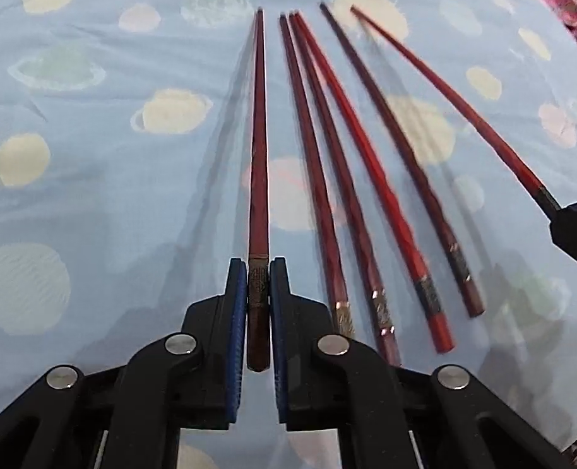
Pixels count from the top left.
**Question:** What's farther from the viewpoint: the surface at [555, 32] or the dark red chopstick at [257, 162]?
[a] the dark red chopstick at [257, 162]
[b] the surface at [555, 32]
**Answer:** [b] the surface at [555, 32]

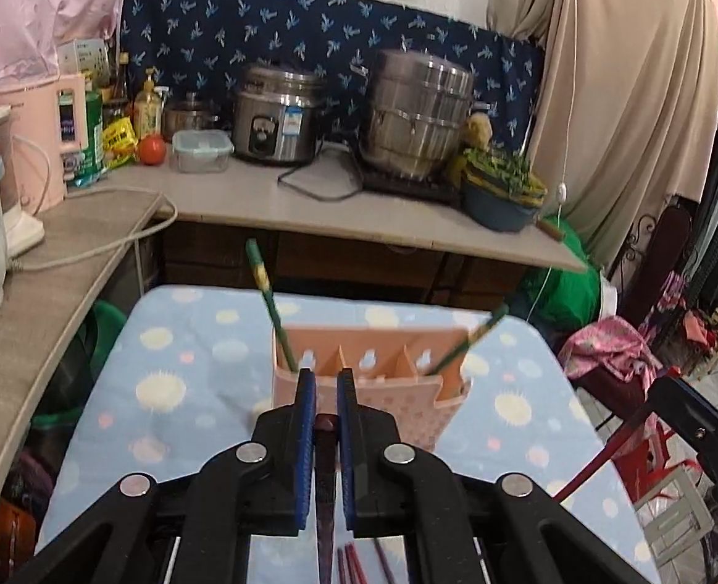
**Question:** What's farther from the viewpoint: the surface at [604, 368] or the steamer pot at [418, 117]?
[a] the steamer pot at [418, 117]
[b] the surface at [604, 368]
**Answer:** [b] the surface at [604, 368]

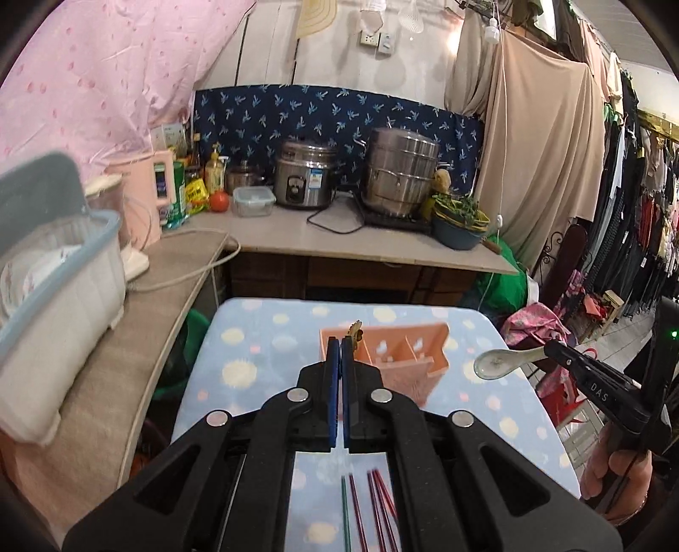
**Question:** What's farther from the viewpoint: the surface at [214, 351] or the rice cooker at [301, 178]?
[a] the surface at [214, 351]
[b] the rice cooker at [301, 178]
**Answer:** [b] the rice cooker at [301, 178]

